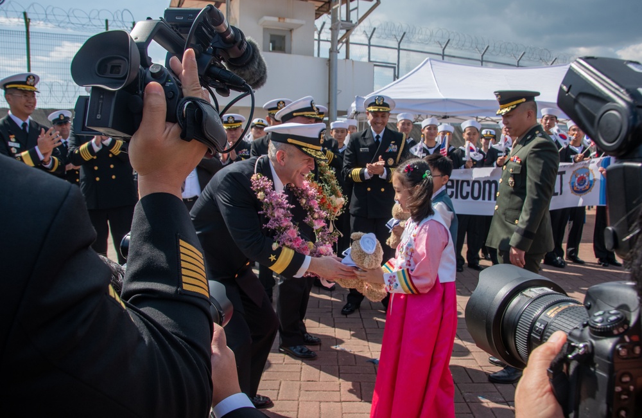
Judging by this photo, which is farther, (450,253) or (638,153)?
(450,253)

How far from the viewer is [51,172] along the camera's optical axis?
6.05 m

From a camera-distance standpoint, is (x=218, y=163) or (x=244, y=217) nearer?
(x=244, y=217)

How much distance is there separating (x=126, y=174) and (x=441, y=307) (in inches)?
193

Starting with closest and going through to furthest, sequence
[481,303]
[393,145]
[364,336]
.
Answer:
1. [481,303]
2. [364,336]
3. [393,145]

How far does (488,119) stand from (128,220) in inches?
411

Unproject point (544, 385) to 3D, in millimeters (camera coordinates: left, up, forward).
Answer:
(-536, -424, 1084)

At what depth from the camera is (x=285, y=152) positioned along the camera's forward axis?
11.0 feet

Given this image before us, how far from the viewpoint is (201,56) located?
64.8 inches

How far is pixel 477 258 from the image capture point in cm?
780

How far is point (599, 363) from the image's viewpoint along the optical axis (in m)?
0.96

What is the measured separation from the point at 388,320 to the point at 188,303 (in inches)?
86.7

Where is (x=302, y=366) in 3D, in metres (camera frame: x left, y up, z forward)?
(0.17, -1.44, 4.13)

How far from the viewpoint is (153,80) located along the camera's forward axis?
124cm

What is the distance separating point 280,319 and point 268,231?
1312 millimetres

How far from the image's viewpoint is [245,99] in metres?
17.6

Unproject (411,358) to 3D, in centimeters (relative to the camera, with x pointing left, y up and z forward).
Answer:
(-57, -94, 285)

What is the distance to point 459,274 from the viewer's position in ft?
24.1

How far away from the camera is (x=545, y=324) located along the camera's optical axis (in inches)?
50.9

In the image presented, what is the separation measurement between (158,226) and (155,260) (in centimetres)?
9

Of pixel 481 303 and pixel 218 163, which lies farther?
pixel 218 163

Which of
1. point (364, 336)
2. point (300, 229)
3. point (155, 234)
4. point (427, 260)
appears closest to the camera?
point (155, 234)

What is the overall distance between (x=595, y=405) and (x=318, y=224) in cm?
280
